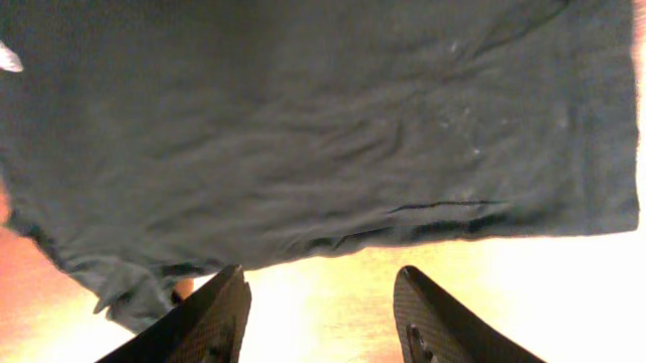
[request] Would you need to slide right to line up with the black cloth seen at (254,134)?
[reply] No
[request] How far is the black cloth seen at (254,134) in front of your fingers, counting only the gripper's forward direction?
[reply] 16.6 centimetres
